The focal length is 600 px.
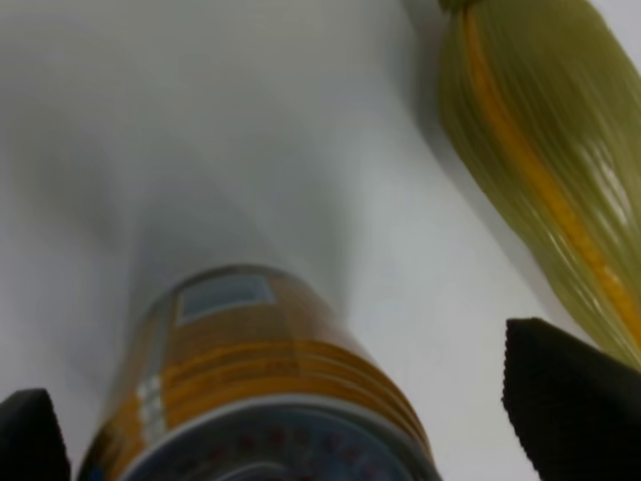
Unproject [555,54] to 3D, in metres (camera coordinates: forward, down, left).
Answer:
(0.130, -0.040, -0.050)

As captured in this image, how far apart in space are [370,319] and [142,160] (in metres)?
0.072

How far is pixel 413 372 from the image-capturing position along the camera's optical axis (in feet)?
0.553

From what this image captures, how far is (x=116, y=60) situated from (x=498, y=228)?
0.107 meters

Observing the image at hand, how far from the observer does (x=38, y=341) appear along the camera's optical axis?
15.2 cm

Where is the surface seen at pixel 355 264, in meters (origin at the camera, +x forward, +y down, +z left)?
(0.161, 0.005, -0.010)

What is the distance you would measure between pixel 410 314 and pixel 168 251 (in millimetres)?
67

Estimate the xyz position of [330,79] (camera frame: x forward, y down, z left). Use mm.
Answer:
(152, -41, -3)

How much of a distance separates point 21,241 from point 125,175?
29 mm

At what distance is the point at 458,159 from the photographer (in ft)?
0.529

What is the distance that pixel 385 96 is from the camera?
0.155 meters

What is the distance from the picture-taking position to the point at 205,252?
152mm

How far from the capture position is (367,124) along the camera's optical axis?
15.5 centimetres

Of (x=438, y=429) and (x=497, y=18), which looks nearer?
(x=497, y=18)

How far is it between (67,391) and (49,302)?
0.95 inches

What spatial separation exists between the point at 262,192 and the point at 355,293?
0.037m

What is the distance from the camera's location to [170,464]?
0.086 metres

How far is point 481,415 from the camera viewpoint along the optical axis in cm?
17.4

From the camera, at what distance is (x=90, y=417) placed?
15.8 cm
